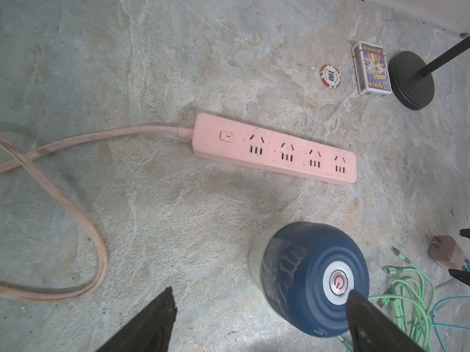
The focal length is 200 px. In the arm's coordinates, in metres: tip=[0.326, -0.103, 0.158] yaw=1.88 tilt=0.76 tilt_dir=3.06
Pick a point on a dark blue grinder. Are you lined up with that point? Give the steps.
Dark blue grinder: pixel (310, 280)
Where the gripper would land, going straight down: (218, 259)
Error right in the picture ≈ 0.048 m
Error up in the picture ≈ -0.003 m
Picture right, in the arm's axes = (cos(yaw), sin(yaw)) = (cos(1.88), sin(1.88)) = (-0.304, 0.953)
Picture up, in the arm's axes = (-sin(yaw), cos(yaw)) = (-0.953, -0.304)
Move = error right × picture right + error up × picture up = 0.048 × (-0.304, 0.953) + (-0.003) × (-0.953, -0.304) = (-0.012, 0.047) m
Goal = tip + move = (0.326, -0.103) + (-0.012, 0.047) = (0.314, -0.056) m
Length of the move = √((-0.012)² + 0.047²) = 0.049 m
Lined up (within 0.02 m)? 0.049 ≥ 0.02, so no
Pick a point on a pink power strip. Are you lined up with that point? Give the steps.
Pink power strip: pixel (274, 150)
Where the gripper would land, going straight down: (218, 259)
Error right in the picture ≈ 0.058 m
Error up in the picture ≈ 0.120 m
Picture right, in the arm's axes = (cos(yaw), sin(yaw)) = (cos(1.88), sin(1.88)) = (-0.304, 0.953)
Picture up, in the arm's axes = (-sin(yaw), cos(yaw)) = (-0.953, -0.304)
Move = error right × picture right + error up × picture up = 0.058 × (-0.304, 0.953) + 0.120 × (-0.953, -0.304) = (-0.132, 0.019) m
Goal = tip + move = (0.326, -0.103) + (-0.132, 0.019) = (0.194, -0.084) m
Length of the move = √((-0.132)² + 0.019²) = 0.133 m
Lined up (within 0.02 m)? 0.133 ≥ 0.02, so no
